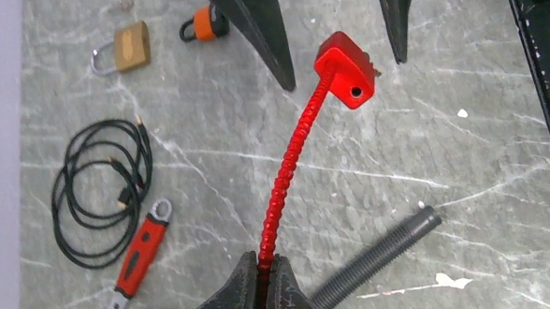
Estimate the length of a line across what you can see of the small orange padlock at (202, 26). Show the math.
Real size ≈ 4.1 cm
Opposite edges: (195, 12), (209, 39)
Size in the image = √((209 − 195)² + (39 − 12)²) = 30 px
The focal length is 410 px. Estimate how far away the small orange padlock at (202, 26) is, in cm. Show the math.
Distance from the camera = focal length × real size / size in the image = 410 × 4.1 / 30 = 56.0 cm
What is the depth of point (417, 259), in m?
0.419
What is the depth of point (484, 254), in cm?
40.0
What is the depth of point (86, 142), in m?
0.586
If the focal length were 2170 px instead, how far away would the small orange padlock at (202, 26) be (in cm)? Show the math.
Distance from the camera = focal length × real size / size in the image = 2170 × 4.1 / 30 = 296.6 cm
